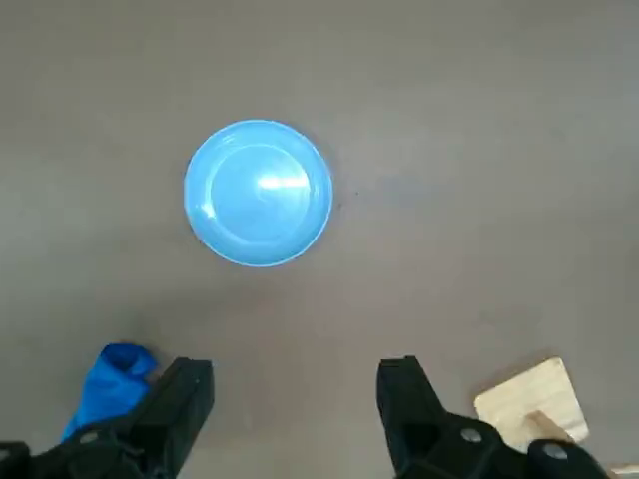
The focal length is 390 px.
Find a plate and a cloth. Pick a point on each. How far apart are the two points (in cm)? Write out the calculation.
Plate: pixel (260, 193), depth ≈ 53.9 cm
Cloth: pixel (108, 386), depth ≈ 50.8 cm
Gap across the image ≈ 32.7 cm
Depth gap = 53.9 - 50.8 = 3.1 cm
Total distance = √(gap across the image² + depth gap²) = √(32.7² + 3.1²) = 32.8 cm
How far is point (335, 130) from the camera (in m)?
0.546
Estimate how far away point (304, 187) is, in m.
0.544
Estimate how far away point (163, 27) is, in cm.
50.5
